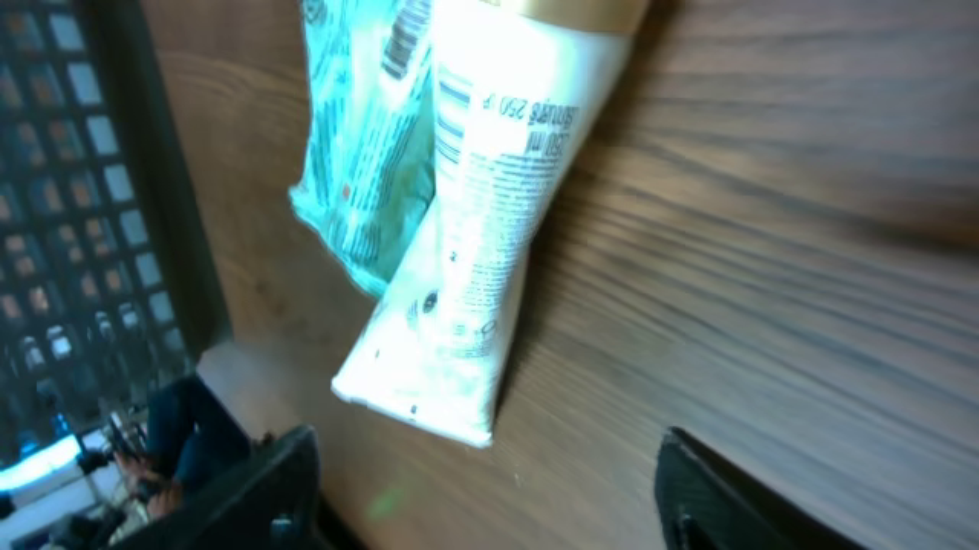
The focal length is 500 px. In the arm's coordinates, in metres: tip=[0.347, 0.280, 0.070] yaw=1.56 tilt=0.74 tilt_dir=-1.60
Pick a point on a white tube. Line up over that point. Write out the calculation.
White tube: pixel (528, 71)
Where the gripper would land: (665, 309)
Error right in the image ≈ -0.020 m
Error up in the image ≈ 0.067 m
Image right, in the arm's axes = (cos(yaw), sin(yaw)) = (cos(1.56), sin(1.56)) = (0.011, 1.000)
Image up, in the arm's axes = (-sin(yaw), cos(yaw)) = (-1.000, 0.011)
Move = error right * image right + error up * image up = -0.020 * (0.011, 1.000) + 0.067 * (-1.000, 0.011) = (-0.067, -0.019) m
Target = tip + move = (0.347, 0.280) + (-0.067, -0.019) = (0.280, 0.261) m
Length of the move = sqrt((-0.067)^2 + (-0.019)^2) = 0.070 m
Lined up before the move (within 0.02 m)? 0.070 >= 0.02, so no
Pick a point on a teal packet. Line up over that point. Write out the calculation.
Teal packet: pixel (361, 193)
Where the gripper would land: (665, 309)
Error right in the image ≈ -0.103 m
Error up in the image ≈ 0.024 m
Image right, in the arm's axes = (cos(yaw), sin(yaw)) = (cos(1.56), sin(1.56)) = (0.011, 1.000)
Image up, in the arm's axes = (-sin(yaw), cos(yaw)) = (-1.000, 0.011)
Move = error right * image right + error up * image up = -0.103 * (0.011, 1.000) + 0.024 * (-1.000, 0.011) = (-0.025, -0.103) m
Target = tip + move = (0.347, 0.280) + (-0.025, -0.103) = (0.322, 0.177) m
Length of the move = sqrt((-0.025)^2 + (-0.103)^2) = 0.106 m
Lined up before the move (within 0.02 m)? 0.106 >= 0.02, so no
